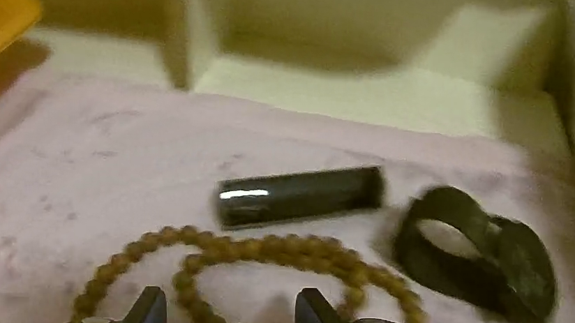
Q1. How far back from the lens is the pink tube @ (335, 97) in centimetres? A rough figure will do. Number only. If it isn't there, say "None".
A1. None

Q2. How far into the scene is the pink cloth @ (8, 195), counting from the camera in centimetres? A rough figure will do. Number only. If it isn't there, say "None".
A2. 23

